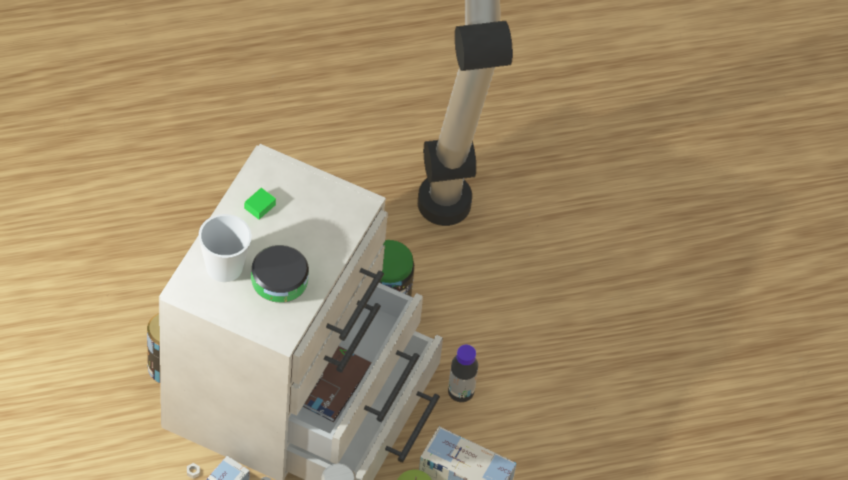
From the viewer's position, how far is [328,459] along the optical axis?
461.4cm

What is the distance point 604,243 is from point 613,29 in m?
0.454

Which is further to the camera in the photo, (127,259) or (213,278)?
(127,259)

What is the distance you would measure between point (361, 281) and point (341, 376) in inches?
6.85

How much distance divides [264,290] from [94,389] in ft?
1.571

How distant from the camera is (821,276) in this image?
4990 mm

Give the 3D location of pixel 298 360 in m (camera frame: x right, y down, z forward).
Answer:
(-0.184, 0.177, 4.422)

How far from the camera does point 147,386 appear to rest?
15.698ft

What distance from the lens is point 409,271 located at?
4.791m

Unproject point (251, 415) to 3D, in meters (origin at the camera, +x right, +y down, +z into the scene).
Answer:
(-0.263, 0.267, 4.582)

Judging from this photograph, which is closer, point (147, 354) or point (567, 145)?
point (147, 354)

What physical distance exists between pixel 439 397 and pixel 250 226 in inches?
17.80

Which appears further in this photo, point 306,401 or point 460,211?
point 460,211

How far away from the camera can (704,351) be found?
4.891 meters

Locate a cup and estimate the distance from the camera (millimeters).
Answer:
(224, 246), 4479 millimeters

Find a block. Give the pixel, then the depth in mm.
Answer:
[260,203], 4526 mm

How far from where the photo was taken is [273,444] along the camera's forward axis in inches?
181.93

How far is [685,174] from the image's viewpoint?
200.35 inches

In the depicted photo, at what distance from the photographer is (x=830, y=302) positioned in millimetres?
4961
